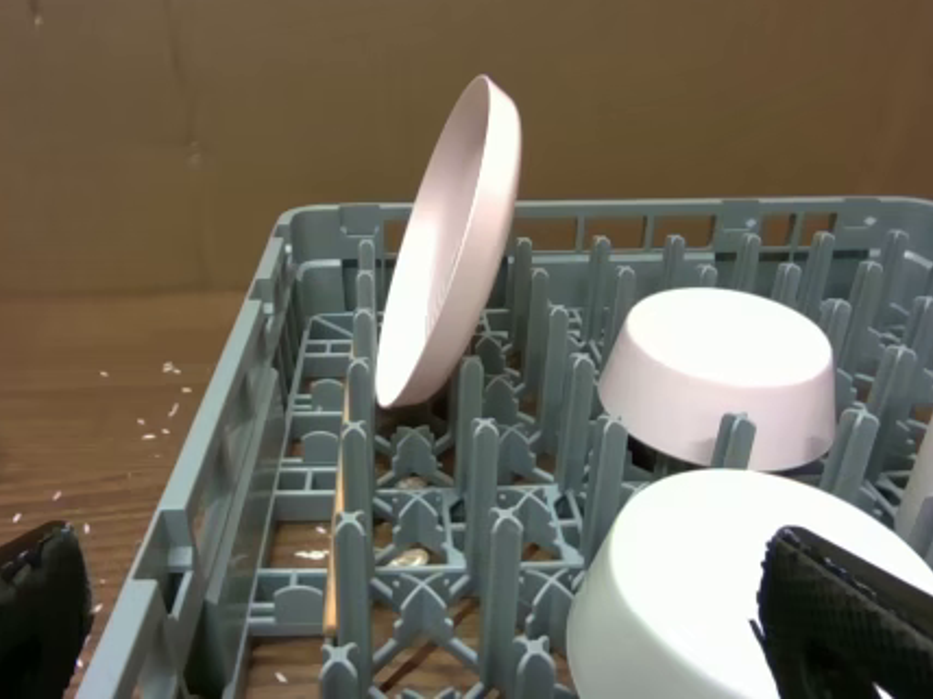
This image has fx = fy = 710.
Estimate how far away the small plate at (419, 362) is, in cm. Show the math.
Real size ~ 15.5 cm
Edge pixels: (406, 404), (499, 90)
Apparent size = sqrt((499 - 406)**2 + (404 - 90)**2) = 327 px
Distance = focal length * real size / apparent size = 710 * 15.5 / 327 = 33.7 cm
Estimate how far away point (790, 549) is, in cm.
8.8
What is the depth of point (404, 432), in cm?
38.0
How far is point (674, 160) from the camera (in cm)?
60.5
